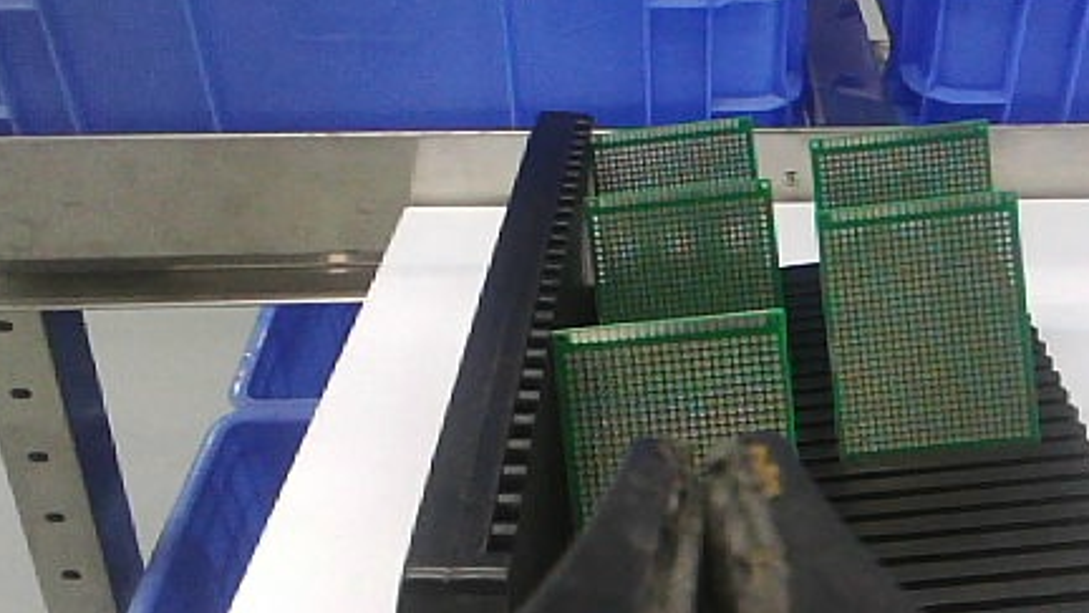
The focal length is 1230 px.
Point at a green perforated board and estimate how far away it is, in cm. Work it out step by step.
Position in the image: (931, 344)
Edges: (915, 204), (941, 447)
Size in the image = sqrt((941 - 915)^2 + (447 - 204)^2) = 244 px
Real size ≈ 7.4 cm
Distance from the camera = focal length * real size / size in the image = 1230 * 7.4 / 244 = 37.3 cm
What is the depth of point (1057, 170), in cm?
60.7
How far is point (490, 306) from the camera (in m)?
0.33
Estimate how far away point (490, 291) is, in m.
0.33
